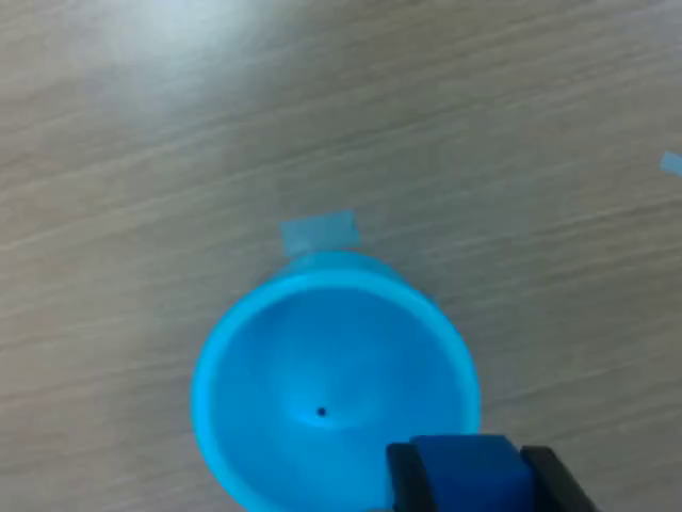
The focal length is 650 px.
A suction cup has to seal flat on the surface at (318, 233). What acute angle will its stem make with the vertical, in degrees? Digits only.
1

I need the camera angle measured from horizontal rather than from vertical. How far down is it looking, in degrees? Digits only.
78

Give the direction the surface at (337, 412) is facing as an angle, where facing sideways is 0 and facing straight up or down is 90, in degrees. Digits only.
70

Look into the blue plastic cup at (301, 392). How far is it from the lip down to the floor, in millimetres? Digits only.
70

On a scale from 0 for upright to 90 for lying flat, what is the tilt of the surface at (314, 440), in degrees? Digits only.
4

